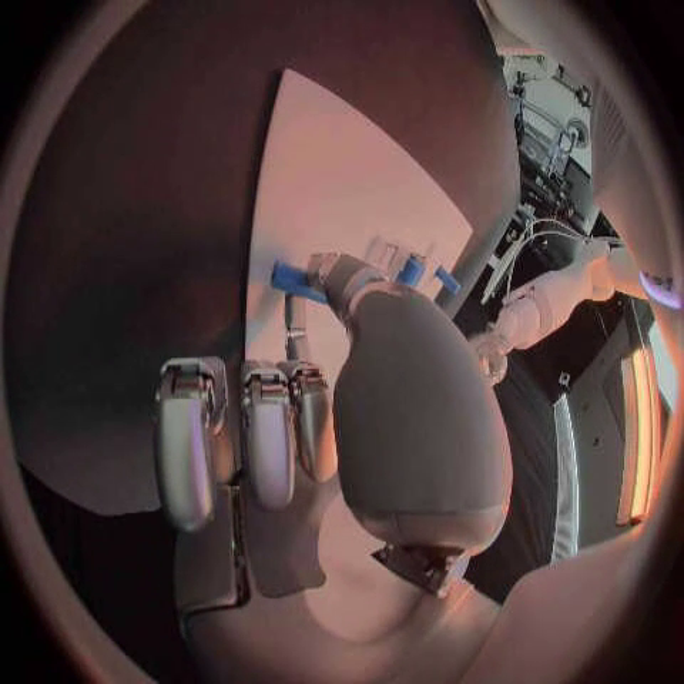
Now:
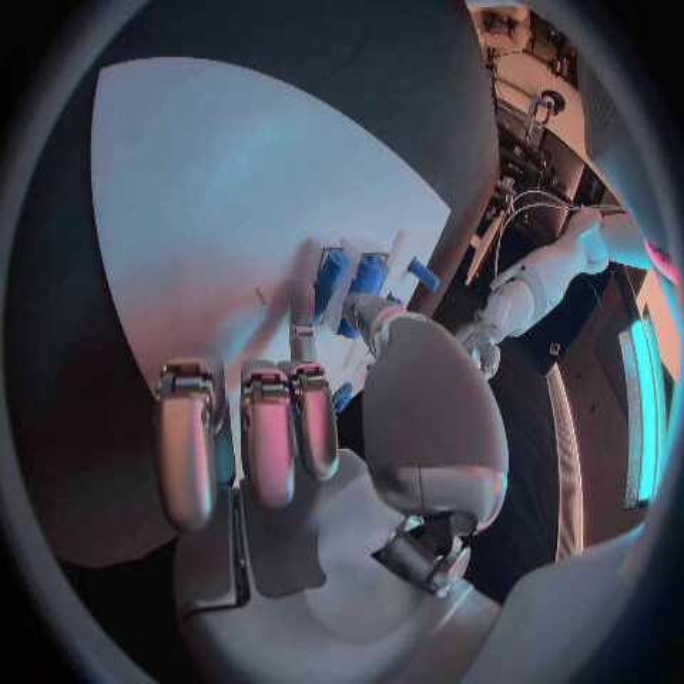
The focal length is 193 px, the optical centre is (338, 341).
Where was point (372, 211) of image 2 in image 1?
[416, 222]
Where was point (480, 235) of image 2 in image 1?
[499, 256]
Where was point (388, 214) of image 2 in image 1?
[426, 226]
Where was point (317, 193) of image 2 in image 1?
[386, 203]
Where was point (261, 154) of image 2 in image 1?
[361, 171]
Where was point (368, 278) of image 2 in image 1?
[412, 272]
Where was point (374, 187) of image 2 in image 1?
[419, 204]
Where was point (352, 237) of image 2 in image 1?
[401, 239]
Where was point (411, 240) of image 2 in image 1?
[439, 249]
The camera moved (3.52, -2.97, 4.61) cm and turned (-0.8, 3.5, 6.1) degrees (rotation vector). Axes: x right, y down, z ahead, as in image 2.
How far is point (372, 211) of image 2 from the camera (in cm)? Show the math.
Match in image 1: (416, 222)
Lens distortion: too large to triangulate
Estimated depth ≈ 14.7 cm
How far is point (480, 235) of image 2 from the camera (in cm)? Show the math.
Match in image 1: (499, 256)
Lens distortion: too large to triangulate
Estimated depth ≈ 127.1 cm
